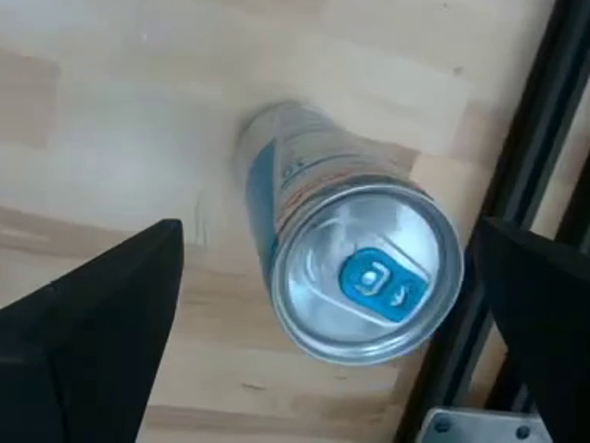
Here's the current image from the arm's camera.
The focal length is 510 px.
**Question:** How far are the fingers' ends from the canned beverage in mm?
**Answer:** 23

